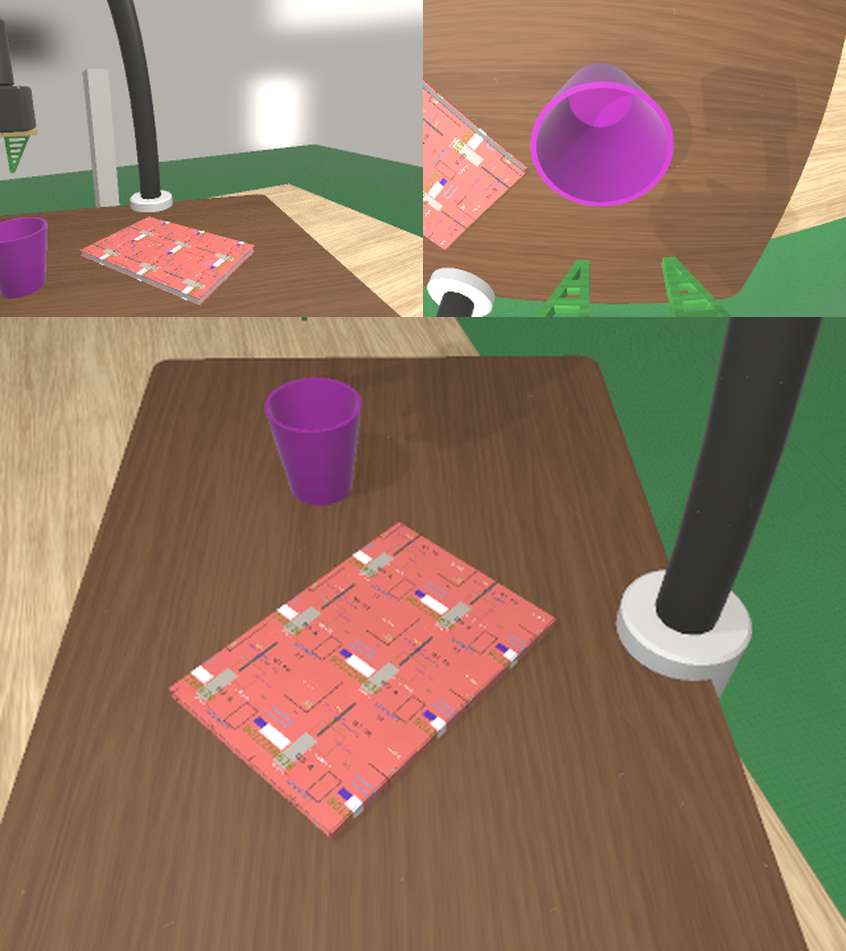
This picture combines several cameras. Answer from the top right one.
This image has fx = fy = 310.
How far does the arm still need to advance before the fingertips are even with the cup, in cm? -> 13.0
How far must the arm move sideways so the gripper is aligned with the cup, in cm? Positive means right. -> -0.5
